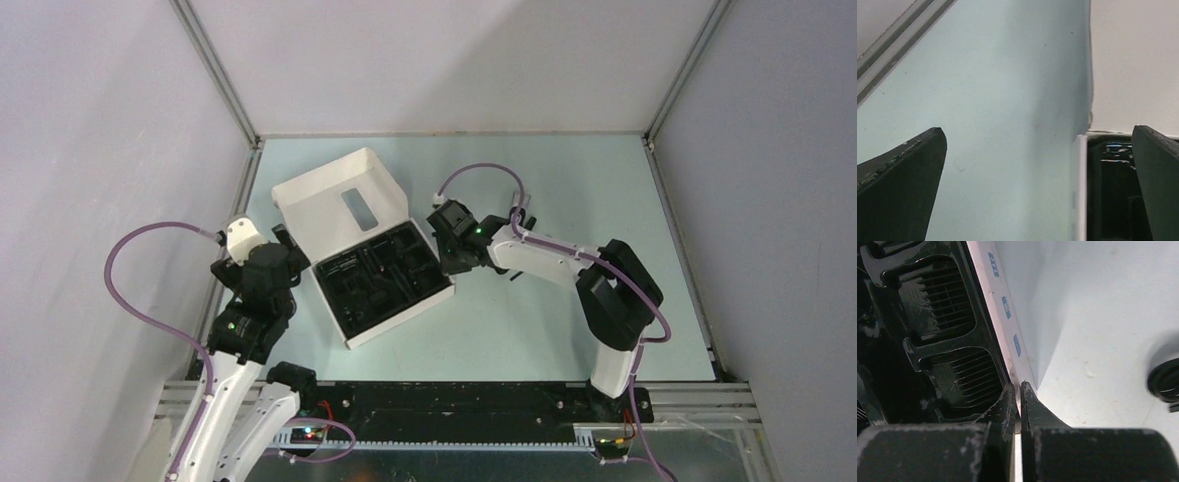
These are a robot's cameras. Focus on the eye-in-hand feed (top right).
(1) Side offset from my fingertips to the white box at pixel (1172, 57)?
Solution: Estimate: 145 mm right.
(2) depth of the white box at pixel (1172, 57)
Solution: Its depth is about 354 mm.
